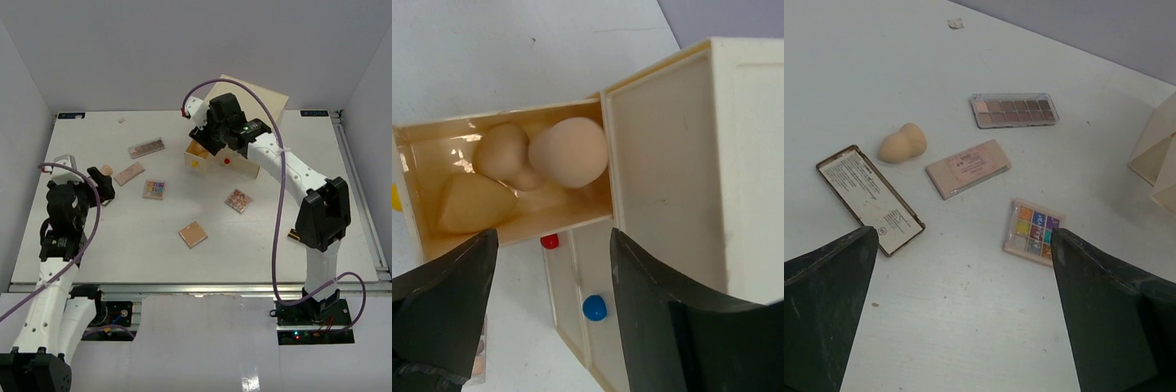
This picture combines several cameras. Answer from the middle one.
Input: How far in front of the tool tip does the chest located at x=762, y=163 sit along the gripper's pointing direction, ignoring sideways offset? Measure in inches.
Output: 0.4 in
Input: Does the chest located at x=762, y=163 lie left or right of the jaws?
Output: Right
